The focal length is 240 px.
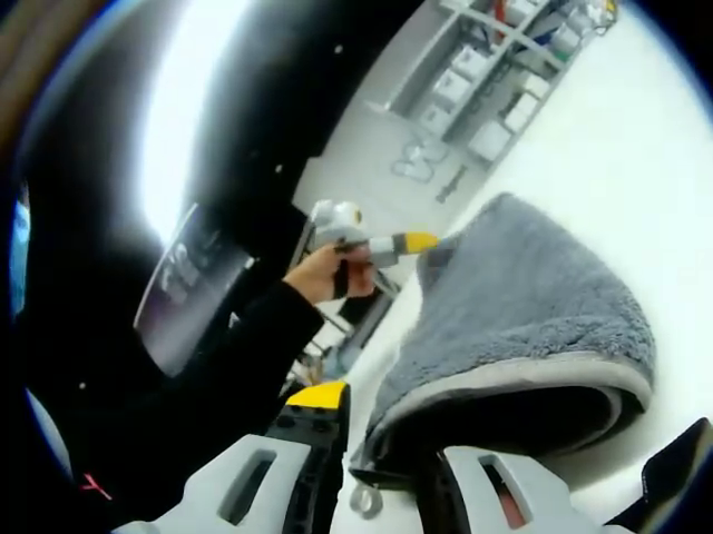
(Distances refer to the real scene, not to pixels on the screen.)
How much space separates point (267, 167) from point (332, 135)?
0.969 m

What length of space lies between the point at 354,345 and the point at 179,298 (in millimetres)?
1852

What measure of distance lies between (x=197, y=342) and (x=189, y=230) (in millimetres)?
377

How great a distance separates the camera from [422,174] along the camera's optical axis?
2.505 m

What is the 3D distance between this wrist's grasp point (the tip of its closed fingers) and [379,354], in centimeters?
39.3

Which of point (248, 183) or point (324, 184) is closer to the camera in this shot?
point (248, 183)

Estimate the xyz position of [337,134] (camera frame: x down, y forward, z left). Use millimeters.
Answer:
(-1860, 2630, 464)

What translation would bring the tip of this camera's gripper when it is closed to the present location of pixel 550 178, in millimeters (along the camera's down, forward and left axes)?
(-181, 90, -214)

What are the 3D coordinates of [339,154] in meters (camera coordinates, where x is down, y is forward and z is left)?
(-1.597, 2.736, 0.434)

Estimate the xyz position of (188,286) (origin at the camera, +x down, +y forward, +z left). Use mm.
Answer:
(28, 606, 605)

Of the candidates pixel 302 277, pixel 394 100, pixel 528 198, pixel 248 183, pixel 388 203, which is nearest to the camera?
pixel 528 198

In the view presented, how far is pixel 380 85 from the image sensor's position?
2161 millimetres

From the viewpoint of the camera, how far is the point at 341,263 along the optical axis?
36.3cm

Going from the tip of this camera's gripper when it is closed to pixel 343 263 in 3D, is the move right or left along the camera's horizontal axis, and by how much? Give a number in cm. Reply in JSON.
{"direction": "left", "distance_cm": 5.6}

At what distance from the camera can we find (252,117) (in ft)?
5.310

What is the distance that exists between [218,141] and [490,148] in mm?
2504

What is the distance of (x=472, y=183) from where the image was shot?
232.7 cm

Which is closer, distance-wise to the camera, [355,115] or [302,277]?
[302,277]

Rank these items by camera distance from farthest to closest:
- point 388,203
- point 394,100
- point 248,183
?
point 388,203, point 248,183, point 394,100

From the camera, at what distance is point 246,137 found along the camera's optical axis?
5.744ft

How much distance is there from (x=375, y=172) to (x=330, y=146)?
748 millimetres

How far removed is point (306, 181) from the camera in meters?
3.016

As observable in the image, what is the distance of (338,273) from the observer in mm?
368

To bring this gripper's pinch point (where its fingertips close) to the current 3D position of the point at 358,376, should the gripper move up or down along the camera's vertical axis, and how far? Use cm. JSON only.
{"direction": "down", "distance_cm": 17.6}

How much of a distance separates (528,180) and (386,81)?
2.846 metres

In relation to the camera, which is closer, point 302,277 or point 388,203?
point 302,277

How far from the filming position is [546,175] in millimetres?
238
